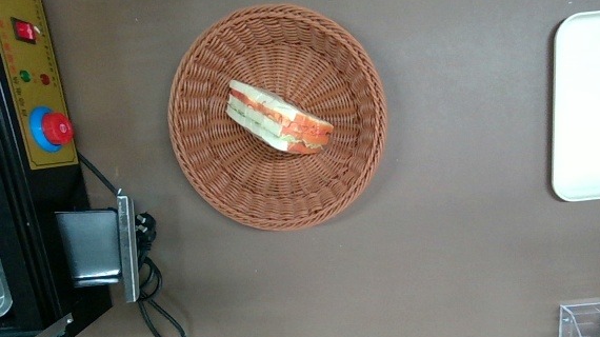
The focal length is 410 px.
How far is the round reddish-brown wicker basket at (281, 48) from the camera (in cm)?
53.8
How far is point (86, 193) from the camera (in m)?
0.619
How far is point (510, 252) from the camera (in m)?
0.647
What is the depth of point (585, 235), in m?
0.641
